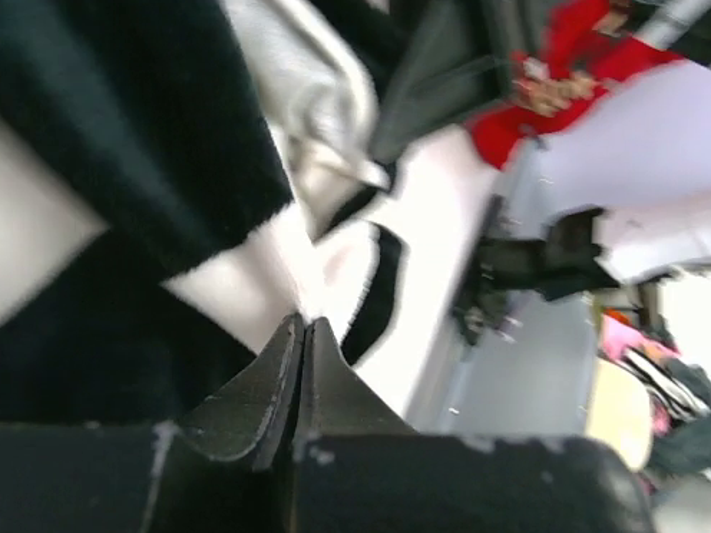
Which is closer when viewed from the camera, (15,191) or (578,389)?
(15,191)

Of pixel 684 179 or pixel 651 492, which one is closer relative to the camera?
pixel 684 179

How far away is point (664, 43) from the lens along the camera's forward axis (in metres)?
0.337

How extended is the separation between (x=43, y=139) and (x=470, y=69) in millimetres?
202

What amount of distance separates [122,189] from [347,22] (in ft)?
0.438

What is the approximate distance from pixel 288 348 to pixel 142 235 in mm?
179

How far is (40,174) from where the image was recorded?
25.1cm

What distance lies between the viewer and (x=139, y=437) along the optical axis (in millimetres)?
33

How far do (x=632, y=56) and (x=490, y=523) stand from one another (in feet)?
2.218

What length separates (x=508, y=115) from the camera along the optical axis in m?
0.638

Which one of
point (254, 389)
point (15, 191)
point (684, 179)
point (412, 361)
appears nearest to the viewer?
point (254, 389)

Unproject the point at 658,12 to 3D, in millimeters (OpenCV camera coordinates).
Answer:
(171, -144, 321)

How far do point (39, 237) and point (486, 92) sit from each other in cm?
22.6

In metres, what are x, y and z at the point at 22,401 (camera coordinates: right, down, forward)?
(-0.144, 0.059, 0.237)

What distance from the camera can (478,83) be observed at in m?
0.283

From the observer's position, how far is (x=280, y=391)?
9.3 cm

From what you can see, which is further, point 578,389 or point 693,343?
point 693,343

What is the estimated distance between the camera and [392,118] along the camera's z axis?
0.265m

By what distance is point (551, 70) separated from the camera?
585 millimetres

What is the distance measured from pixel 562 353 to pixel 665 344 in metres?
1.797

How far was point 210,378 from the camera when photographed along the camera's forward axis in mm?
303

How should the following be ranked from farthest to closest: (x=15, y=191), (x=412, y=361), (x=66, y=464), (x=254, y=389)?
(x=412, y=361) → (x=15, y=191) → (x=254, y=389) → (x=66, y=464)

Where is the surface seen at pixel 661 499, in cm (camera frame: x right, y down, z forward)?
(115.1, 87.7, 215.8)
